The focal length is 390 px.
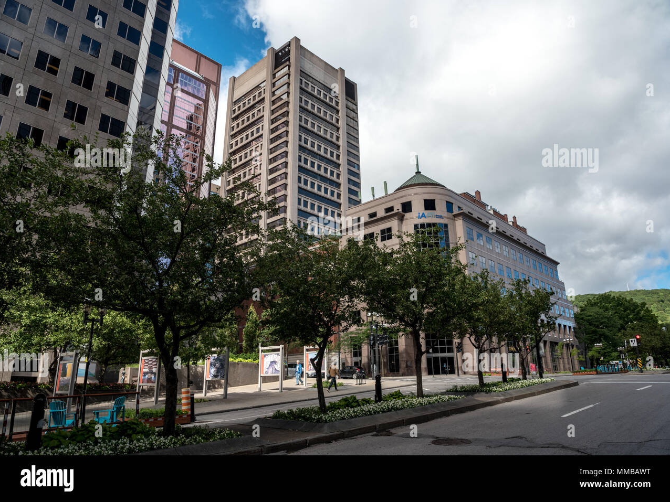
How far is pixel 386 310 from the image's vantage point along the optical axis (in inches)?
677

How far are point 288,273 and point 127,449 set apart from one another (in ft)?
21.1

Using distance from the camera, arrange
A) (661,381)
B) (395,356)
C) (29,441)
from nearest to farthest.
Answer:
(29,441), (661,381), (395,356)

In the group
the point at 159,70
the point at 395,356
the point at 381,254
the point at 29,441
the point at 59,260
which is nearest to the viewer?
the point at 29,441

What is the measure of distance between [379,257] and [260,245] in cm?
693

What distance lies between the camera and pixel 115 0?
41.6 meters

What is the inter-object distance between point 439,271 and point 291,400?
12.7 metres

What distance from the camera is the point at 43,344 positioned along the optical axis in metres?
21.7

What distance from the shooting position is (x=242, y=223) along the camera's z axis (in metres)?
10.9

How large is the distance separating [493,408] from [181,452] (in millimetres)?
12895

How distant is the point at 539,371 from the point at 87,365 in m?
31.6

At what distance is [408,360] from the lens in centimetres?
5829

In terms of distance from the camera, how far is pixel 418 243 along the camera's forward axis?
63.6ft

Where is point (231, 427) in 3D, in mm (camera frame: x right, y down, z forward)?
(-3315, 5677, 12544)

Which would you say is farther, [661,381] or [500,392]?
[661,381]

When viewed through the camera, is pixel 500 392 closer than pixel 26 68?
Yes

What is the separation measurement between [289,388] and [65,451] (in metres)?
27.4

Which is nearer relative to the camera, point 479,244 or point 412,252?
point 412,252

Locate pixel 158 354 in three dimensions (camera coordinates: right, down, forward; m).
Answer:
(-10.53, 6.20, 23.27)

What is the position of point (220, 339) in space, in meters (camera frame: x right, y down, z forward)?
(-7.03, 5.44, 24.03)

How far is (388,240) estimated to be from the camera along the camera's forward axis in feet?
215

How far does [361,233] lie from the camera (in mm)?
72054

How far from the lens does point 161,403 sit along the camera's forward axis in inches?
917
